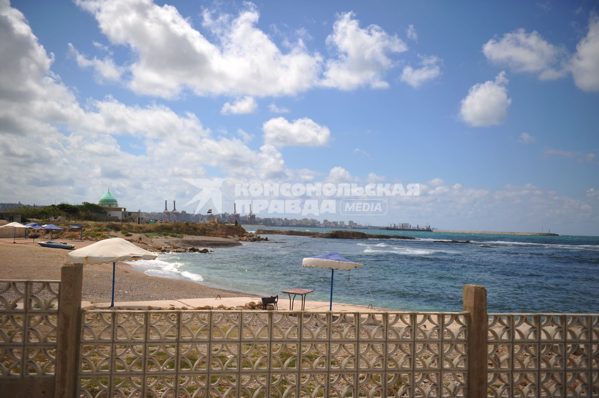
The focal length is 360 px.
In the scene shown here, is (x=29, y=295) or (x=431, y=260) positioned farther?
(x=431, y=260)

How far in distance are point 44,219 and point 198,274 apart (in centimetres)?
3971

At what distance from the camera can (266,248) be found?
58.0 meters

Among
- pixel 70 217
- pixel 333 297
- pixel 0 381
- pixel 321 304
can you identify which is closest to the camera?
pixel 0 381

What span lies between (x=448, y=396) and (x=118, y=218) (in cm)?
8035

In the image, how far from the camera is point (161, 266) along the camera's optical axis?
2836cm

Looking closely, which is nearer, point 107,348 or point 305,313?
point 305,313

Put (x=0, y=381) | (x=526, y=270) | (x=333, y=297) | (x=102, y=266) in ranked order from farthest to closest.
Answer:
1. (x=526, y=270)
2. (x=102, y=266)
3. (x=333, y=297)
4. (x=0, y=381)

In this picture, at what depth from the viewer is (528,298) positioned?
21.8 metres

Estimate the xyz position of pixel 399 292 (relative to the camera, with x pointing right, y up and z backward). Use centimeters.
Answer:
(604, -563, -2169)

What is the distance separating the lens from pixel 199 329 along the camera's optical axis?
3.96 metres

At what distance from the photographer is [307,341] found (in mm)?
4137

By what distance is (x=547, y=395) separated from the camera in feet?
14.4

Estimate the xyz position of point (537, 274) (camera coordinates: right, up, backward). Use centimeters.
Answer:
(2165, -684, -3269)

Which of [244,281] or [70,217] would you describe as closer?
[244,281]

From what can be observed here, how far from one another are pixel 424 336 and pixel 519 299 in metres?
21.2

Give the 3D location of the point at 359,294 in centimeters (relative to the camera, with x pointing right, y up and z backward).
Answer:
(342, -544, -2048)

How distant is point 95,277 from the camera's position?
1775cm

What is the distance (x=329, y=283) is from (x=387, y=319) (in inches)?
804

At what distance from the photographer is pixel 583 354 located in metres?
4.49

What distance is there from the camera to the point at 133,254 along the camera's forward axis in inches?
405

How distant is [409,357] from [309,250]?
54574 millimetres

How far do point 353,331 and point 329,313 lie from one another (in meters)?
0.41
